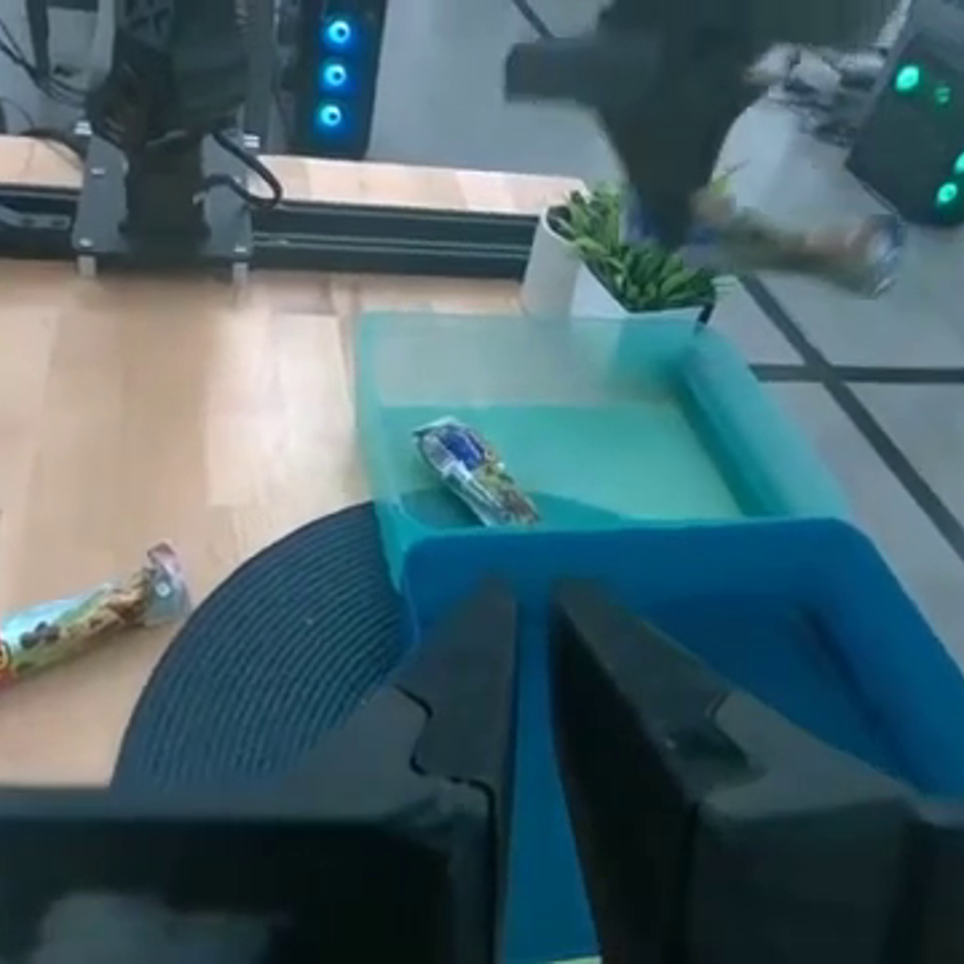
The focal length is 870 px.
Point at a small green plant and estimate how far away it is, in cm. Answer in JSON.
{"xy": [646, 277], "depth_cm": 58.5}
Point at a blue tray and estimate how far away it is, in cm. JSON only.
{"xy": [777, 598], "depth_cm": 50.6}
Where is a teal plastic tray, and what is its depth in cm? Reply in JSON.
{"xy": [627, 416], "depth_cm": 63.2}
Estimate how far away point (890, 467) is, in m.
2.292
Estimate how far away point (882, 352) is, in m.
2.746
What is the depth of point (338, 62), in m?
2.714
